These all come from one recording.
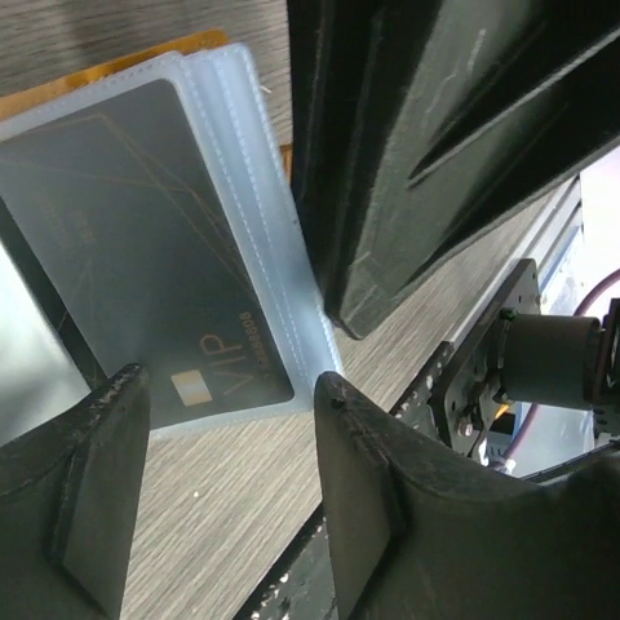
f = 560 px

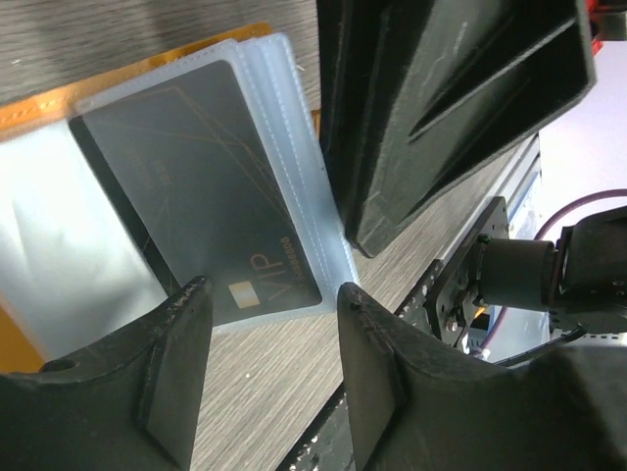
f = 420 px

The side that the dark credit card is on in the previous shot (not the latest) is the left.
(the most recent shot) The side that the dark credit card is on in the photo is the left.
